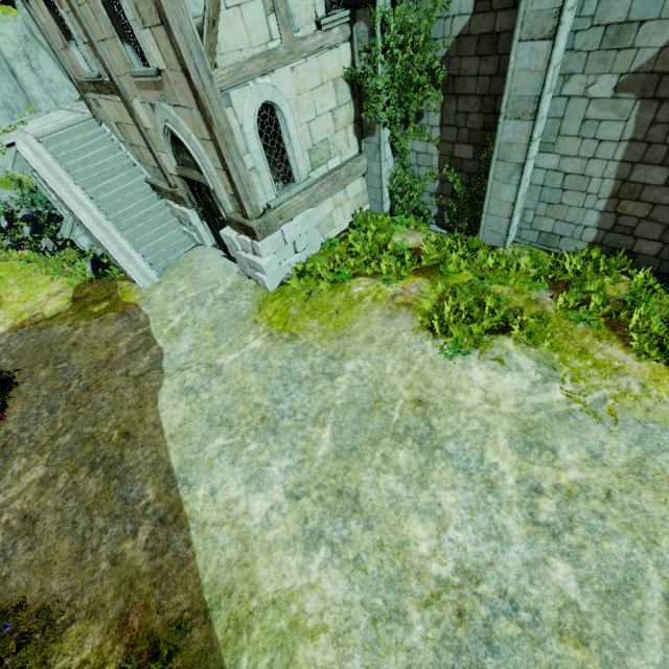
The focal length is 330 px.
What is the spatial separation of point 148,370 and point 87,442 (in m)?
1.88

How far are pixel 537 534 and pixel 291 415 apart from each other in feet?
13.8

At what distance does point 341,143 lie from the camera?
8906 millimetres

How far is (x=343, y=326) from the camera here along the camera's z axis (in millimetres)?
7637

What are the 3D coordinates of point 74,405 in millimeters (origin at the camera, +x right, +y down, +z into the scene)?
(-6006, 1631, 7734)

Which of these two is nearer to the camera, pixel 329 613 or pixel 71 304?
pixel 329 613

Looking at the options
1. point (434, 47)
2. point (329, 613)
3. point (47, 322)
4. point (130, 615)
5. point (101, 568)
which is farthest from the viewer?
point (47, 322)

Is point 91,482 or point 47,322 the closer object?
point 91,482

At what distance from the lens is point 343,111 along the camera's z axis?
8508 millimetres

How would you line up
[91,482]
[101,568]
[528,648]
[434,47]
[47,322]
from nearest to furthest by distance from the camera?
[528,648], [101,568], [91,482], [434,47], [47,322]

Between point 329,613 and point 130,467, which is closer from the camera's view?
point 329,613

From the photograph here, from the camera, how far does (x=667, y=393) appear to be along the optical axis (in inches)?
199

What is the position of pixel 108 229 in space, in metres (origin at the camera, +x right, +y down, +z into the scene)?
(-7.15, -3.32, 10.56)

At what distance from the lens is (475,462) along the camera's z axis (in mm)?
5172

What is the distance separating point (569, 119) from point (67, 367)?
41.1 ft

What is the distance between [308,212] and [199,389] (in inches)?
198

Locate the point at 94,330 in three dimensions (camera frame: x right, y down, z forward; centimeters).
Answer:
(-682, -10, 952)

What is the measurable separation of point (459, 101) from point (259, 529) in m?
9.28

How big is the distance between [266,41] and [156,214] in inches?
269

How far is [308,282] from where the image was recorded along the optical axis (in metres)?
8.39

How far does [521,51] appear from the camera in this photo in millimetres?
5762

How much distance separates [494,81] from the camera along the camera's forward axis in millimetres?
6684

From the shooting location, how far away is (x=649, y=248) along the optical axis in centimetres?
642
